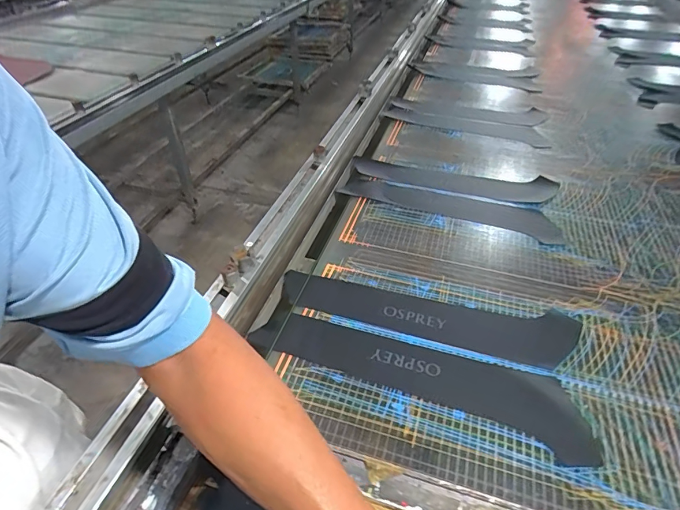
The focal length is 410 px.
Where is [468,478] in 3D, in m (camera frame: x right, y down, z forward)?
(0.139, 0.242, 0.446)

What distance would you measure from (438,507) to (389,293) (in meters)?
0.310

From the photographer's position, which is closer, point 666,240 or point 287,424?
point 287,424

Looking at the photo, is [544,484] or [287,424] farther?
[544,484]

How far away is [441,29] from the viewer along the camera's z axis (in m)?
1.896

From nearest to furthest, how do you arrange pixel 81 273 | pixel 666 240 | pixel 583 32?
1. pixel 81 273
2. pixel 666 240
3. pixel 583 32

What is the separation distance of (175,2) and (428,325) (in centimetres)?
264.6

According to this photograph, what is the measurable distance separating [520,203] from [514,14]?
1.839 metres

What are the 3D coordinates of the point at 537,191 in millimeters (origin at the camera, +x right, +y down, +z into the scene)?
(413, -134, 864)

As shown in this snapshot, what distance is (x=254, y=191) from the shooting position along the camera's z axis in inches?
89.17

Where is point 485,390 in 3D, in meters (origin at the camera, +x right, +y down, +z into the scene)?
(0.184, 0.171, 0.522)

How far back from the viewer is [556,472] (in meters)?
0.450

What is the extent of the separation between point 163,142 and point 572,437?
71.47 inches

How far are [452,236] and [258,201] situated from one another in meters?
1.609

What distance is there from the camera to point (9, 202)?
206 mm

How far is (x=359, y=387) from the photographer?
0.525m

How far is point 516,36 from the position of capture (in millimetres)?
1948

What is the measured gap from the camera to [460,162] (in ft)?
3.224

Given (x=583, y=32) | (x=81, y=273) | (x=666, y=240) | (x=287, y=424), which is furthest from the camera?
(x=583, y=32)

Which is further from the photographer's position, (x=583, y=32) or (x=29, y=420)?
(x=583, y=32)

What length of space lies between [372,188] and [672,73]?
1.544 m

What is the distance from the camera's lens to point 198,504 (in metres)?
0.423

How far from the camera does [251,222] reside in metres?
2.111
